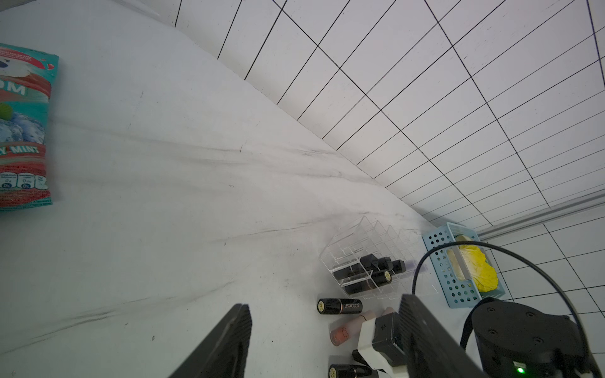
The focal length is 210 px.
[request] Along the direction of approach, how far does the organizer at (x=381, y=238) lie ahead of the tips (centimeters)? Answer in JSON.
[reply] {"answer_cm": 32.9}
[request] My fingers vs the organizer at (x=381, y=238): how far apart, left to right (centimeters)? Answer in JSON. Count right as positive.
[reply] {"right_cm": 15.8}
